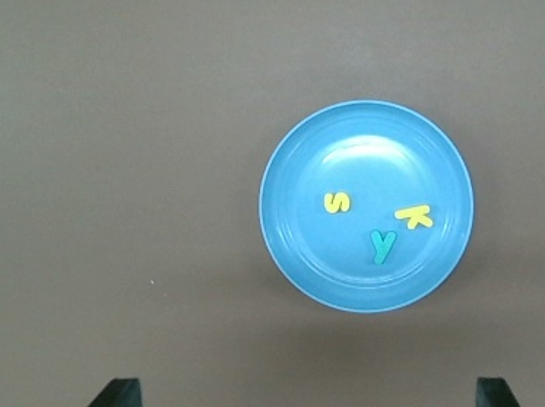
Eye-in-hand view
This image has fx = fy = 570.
> How far is point (138, 133) from where the picture was taken? Answer in a sentence.
I'd estimate 57.2 cm.
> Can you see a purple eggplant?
No.
> Find a blue plate. Give the pixel, then the depth in cm. If something is missing from the image, reply 'missing'.
(357, 149), 53.1 cm
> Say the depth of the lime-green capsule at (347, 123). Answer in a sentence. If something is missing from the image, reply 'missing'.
missing
> Range to point (247, 231)? Tell me briefly.
About 56.3 cm.
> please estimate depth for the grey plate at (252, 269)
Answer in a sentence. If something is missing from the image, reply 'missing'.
missing
